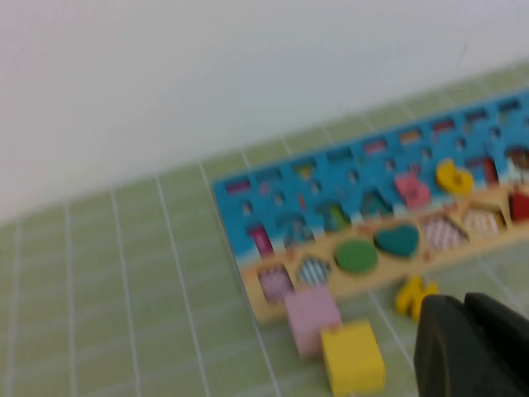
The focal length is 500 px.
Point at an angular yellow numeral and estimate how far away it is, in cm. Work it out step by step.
Pixel: (411, 293)
Edge pixels: (401, 314), (424, 284)
Span in pixels = sqrt((424 - 401)^2 + (314 - 284)^2) = 38 px
Real span: about 3.0 cm
Depth = focal length * real span / span in pixels = 500 * 3.0 / 38 = 39.5 cm
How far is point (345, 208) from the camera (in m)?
0.462
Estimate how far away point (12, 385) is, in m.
0.406
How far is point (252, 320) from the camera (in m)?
0.416
